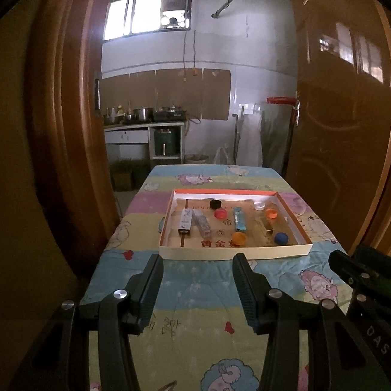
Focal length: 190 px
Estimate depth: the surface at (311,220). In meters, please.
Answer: I'd say 0.433 m.
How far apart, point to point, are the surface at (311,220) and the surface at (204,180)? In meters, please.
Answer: 0.377 m or so.
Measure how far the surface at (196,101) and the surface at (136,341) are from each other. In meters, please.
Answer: Around 2.285 m.
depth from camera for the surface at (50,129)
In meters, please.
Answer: Somewhere near 0.201 m.
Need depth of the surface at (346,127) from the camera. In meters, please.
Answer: That's 0.557 m.
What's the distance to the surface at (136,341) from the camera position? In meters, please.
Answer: Estimated at 0.177 m.
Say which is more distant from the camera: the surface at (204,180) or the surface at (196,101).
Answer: My answer is the surface at (196,101).
